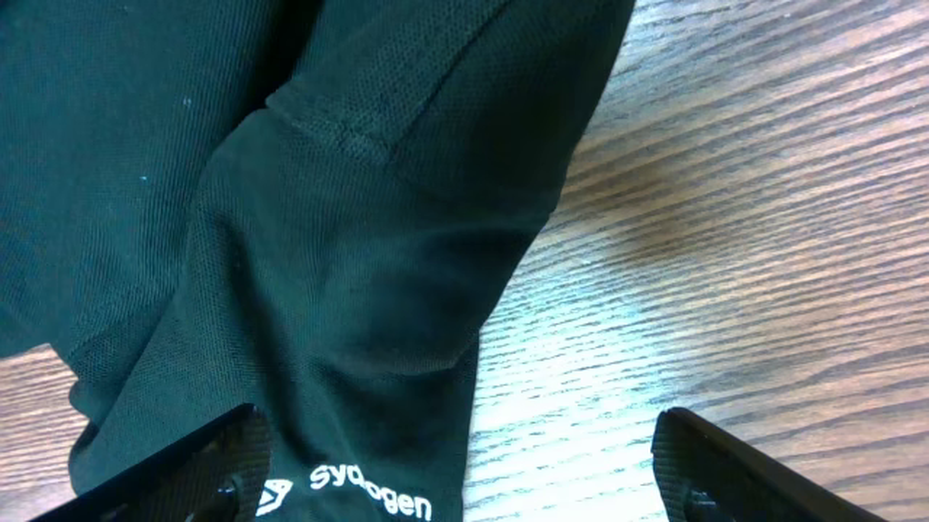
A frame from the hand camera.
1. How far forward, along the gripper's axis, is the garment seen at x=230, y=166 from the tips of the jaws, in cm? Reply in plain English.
The garment seen at x=230, y=166 lies ahead of the gripper tips, along the gripper axis, by 5.9 centimeters.
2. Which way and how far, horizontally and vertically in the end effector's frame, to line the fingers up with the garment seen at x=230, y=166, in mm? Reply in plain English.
The alignment correction needed for the garment seen at x=230, y=166 in the end effector's frame is 65 millimeters left and 40 millimeters up.
